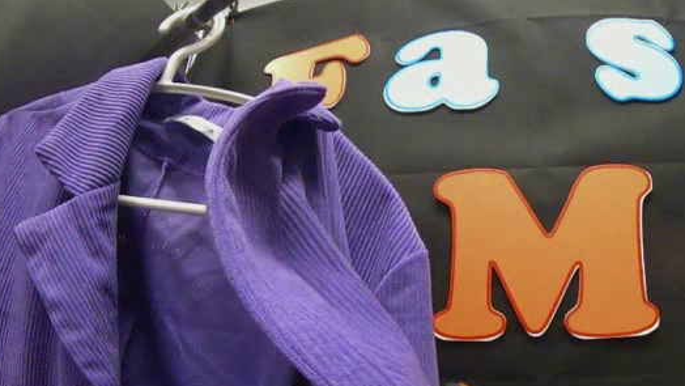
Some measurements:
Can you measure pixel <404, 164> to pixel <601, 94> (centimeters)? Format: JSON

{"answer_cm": 40.6}

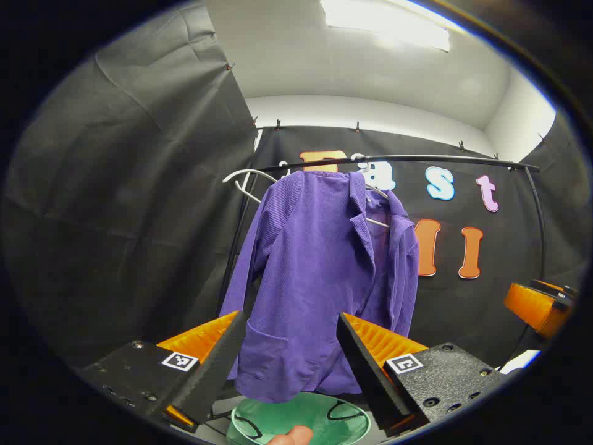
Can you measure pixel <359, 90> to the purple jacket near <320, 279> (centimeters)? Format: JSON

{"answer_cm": 241.8}

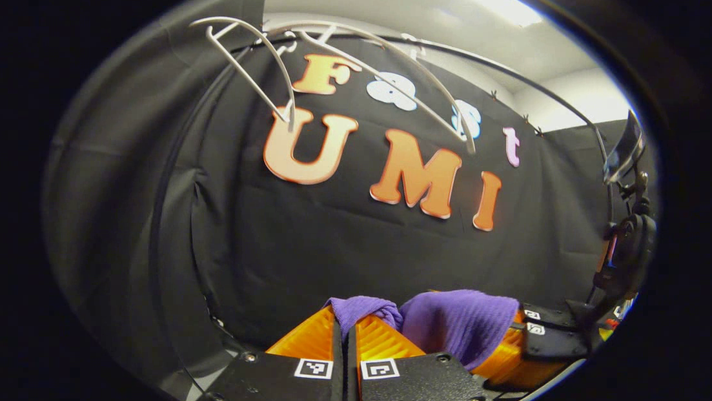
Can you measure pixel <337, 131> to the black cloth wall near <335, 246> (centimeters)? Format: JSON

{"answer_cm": 44.7}

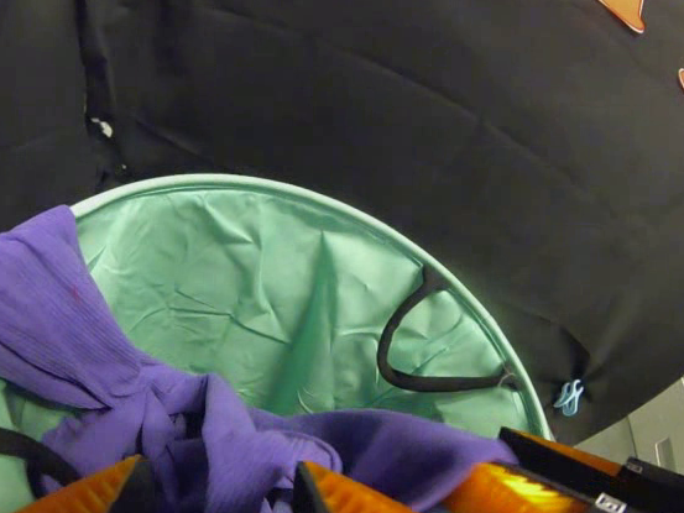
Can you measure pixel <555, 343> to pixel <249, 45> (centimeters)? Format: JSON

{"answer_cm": 107.2}

